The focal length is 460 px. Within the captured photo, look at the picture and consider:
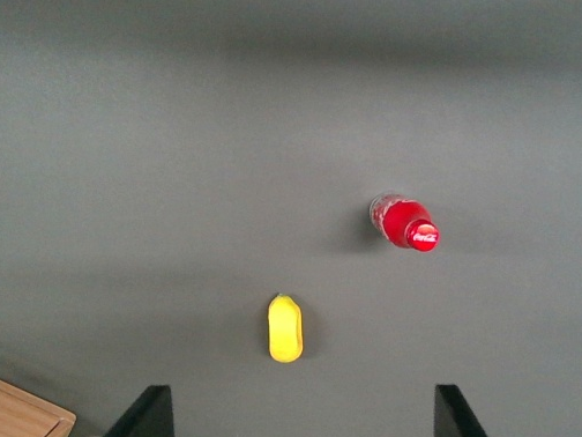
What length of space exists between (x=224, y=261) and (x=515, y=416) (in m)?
0.473

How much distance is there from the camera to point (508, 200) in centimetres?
58.2

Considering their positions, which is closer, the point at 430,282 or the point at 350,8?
the point at 350,8

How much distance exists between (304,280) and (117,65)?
346 mm

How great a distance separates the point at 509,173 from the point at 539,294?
0.564 feet

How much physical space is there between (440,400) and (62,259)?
23.08 inches

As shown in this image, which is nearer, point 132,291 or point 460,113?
point 460,113

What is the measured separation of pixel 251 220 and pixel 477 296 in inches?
12.64

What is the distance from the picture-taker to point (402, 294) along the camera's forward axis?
0.603 m

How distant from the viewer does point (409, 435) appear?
641 mm

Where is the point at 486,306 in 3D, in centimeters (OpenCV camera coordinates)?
(26.8, 12.1, 60.5)

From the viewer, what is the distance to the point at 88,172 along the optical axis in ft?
1.951

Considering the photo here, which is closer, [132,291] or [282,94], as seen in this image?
[282,94]

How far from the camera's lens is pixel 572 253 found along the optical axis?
0.591m

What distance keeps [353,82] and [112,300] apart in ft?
1.369

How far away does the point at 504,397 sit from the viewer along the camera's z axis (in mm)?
628

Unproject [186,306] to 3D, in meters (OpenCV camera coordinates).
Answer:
(-0.138, 0.117, 0.615)

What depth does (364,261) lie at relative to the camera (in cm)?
59.9

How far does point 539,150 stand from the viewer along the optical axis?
0.573 meters

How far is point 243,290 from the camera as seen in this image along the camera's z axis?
1.999 ft

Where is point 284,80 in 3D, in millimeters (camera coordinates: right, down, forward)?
(-7, -169, 572)
